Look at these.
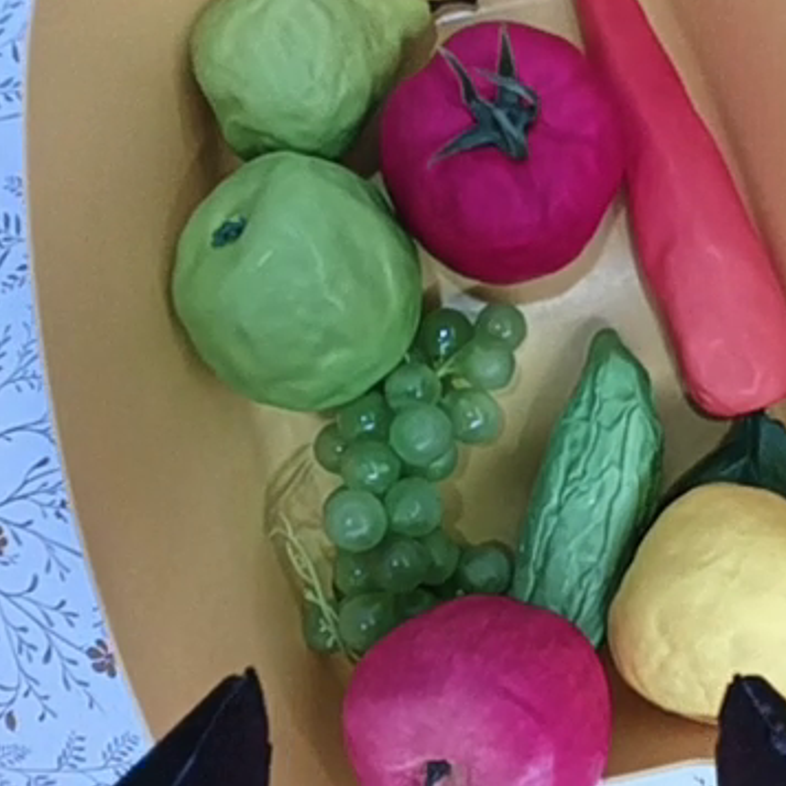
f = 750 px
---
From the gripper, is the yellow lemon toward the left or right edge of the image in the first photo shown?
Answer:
Right
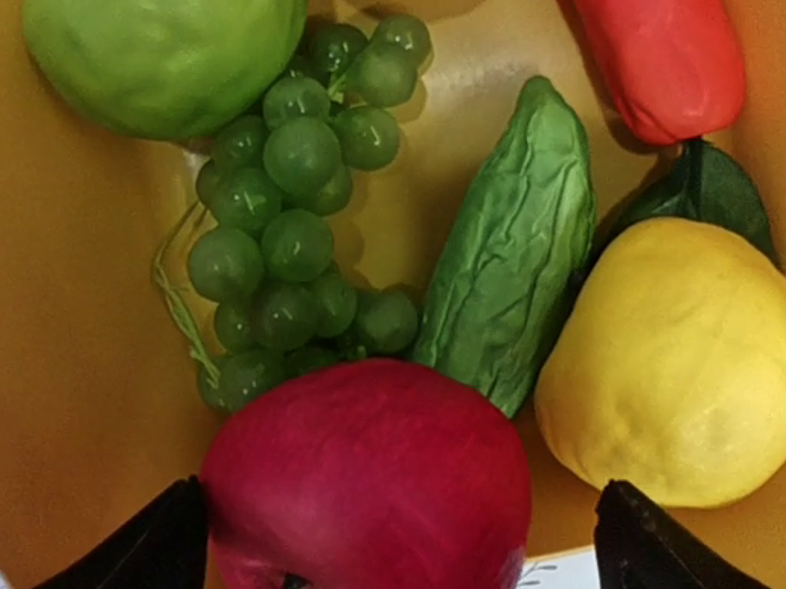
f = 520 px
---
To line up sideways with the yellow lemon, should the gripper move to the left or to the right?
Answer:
Right
